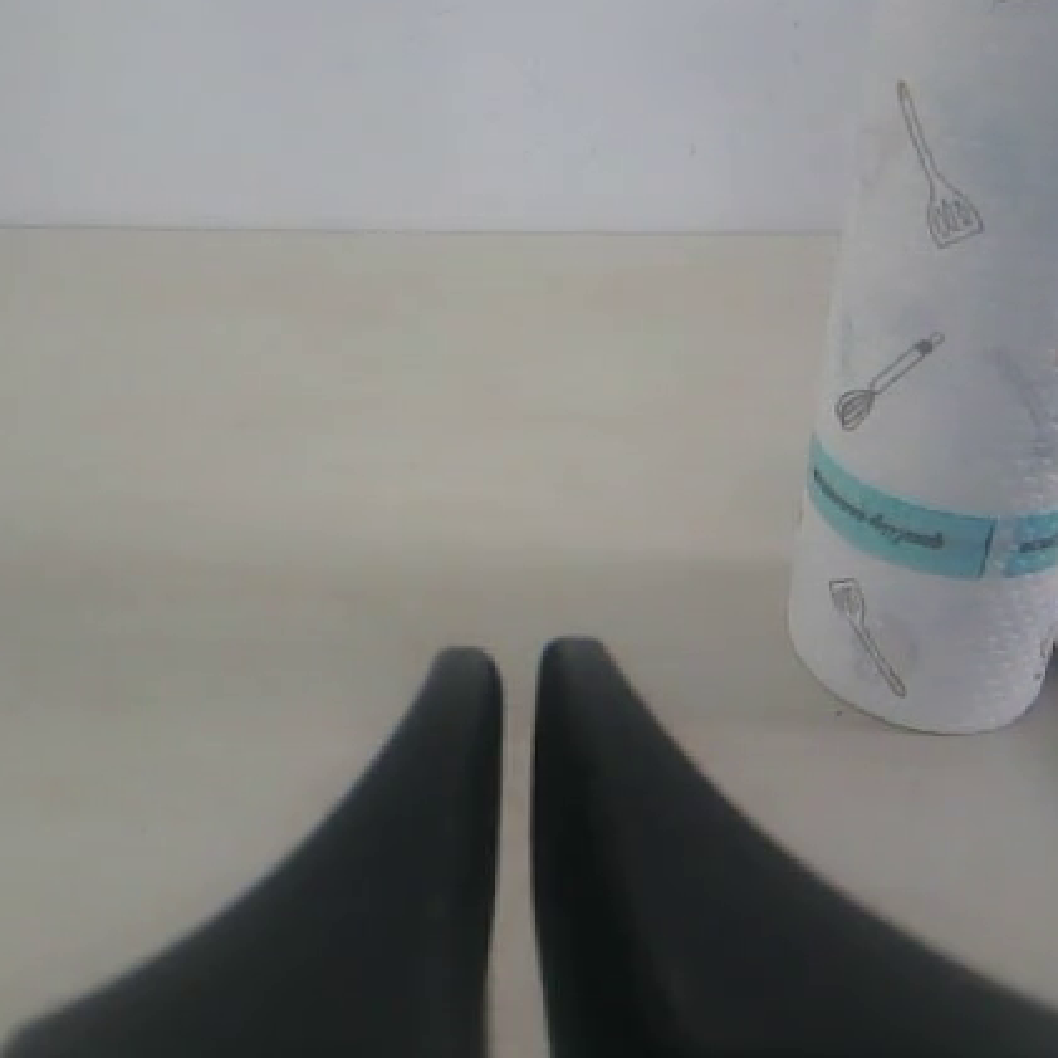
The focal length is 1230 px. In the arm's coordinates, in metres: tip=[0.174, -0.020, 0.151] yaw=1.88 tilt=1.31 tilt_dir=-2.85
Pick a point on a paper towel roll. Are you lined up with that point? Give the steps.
Paper towel roll: at (1003, 363)
Spot straight below the gripper: below the image
Offset right in the image ≈ 0.119 m
Offset up in the image ≈ 0.180 m
Image right, in the arm's axes = (cos(yaw), sin(yaw)) = (cos(1.88), sin(1.88)) = (-0.304, 0.953)
Image up, in the arm's axes = (-sin(yaw), cos(yaw)) = (-0.953, -0.304)
Move = offset right · image right + offset up · image up = 0.119 · (-0.304, 0.953) + 0.180 · (-0.953, -0.304) = (-0.208, 0.059) m
Target = tip + move = (0.174, -0.020) + (-0.208, 0.059) = (-0.034, 0.039) m
Length of the move = √((-0.208)² + 0.059²) = 0.216 m
Lined up (within 0.02 m)? 0.216 ≥ 0.02, so no
